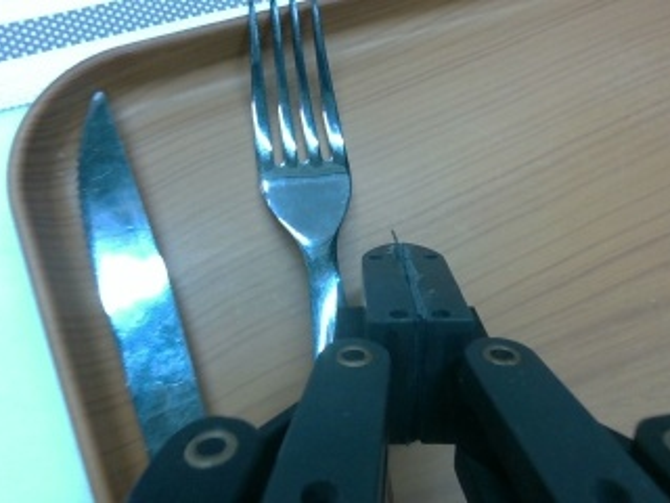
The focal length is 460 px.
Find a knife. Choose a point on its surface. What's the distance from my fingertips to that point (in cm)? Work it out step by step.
Where the fingertips would meet: at (400, 281), depth ≈ 11.4 cm
Knife: at (128, 292), depth ≈ 10.5 cm
Ahead = object depth - fingertip depth = 10.5 - 11.4 = -0.9 cm
Right of the fingertips ≈ -6.4 cm
Down from the fingertips ≈ 0.2 cm
Total distance = √(ahead² + right² + down²) = √((-0.9)² + (-6.4)² + 0.2²) = 6.5 cm
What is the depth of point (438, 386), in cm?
7.2
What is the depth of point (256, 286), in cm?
11.5
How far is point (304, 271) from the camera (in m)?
0.118
